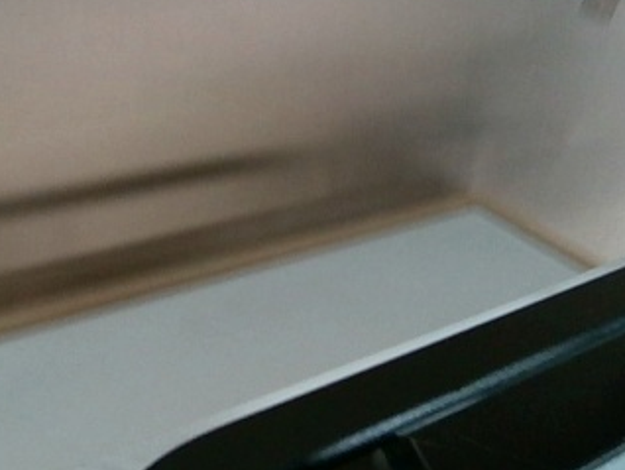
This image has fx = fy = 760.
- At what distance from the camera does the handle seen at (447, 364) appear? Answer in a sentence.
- The distance from the camera to the handle seen at (447, 364) is 159 millimetres.
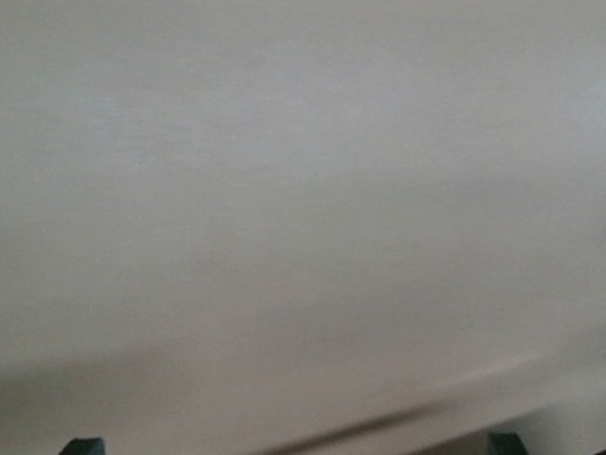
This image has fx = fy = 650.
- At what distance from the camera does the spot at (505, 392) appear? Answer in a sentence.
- The distance from the camera to the spot at (505, 392) is 465 millimetres.
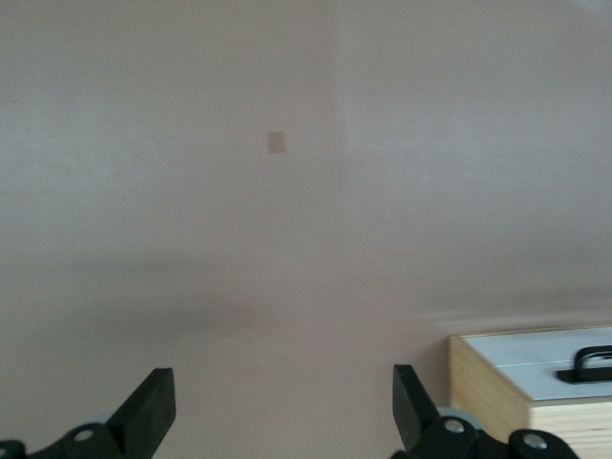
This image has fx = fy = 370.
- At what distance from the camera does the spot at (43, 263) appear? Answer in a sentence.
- The distance from the camera to the spot at (43, 263) is 543 millimetres.
